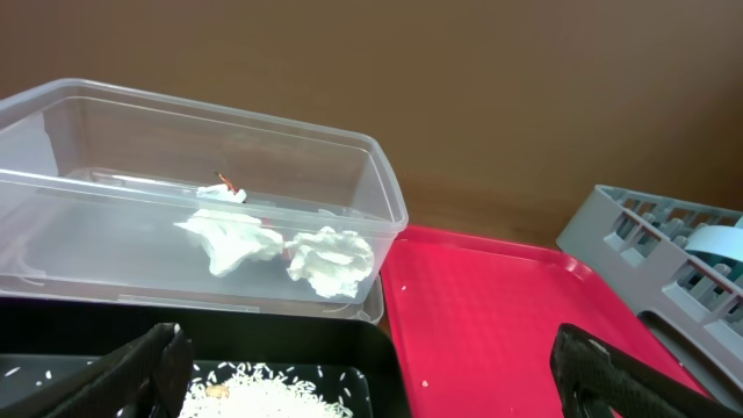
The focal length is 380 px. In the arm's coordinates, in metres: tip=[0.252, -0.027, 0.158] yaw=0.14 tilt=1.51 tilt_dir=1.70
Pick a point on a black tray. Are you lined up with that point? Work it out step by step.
Black tray: pixel (58, 334)
Spot straight below the gripper: below the image
Error right in the image ≈ -0.159 m
Error up in the image ≈ 0.096 m
Image right, in the arm's axes = (cos(yaw), sin(yaw)) = (cos(0.14), sin(0.14)) = (0.990, 0.140)
Image up, in the arm's axes = (-sin(yaw), cos(yaw)) = (-0.140, 0.990)
Move = error right × image right + error up × image up = -0.159 × (0.990, 0.140) + 0.096 × (-0.140, 0.990) = (-0.171, 0.073) m
Goal = tip + move = (0.252, -0.027) + (-0.171, 0.073) = (0.081, 0.046) m
Length of the move = √((-0.171)² + 0.073²) = 0.186 m
Lined up (within 0.02 m)? 0.186 ≥ 0.02, so no
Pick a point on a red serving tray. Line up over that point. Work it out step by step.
Red serving tray: pixel (483, 294)
Spot straight below the gripper: below the image
Error right in the image ≈ 0.168 m
Error up in the image ≈ 0.242 m
Image right, in the arm's axes = (cos(yaw), sin(yaw)) = (cos(0.14), sin(0.14)) = (0.990, 0.140)
Image up, in the arm's axes = (-sin(yaw), cos(yaw)) = (-0.140, 0.990)
Move = error right × image right + error up × image up = 0.168 × (0.990, 0.140) + 0.242 × (-0.140, 0.990) = (0.132, 0.263) m
Goal = tip + move = (0.252, -0.027) + (0.132, 0.263) = (0.384, 0.236) m
Length of the move = √(0.132² + 0.263²) = 0.294 m
Lined up before the move (within 0.02 m)? 0.294 ≥ 0.02, so no
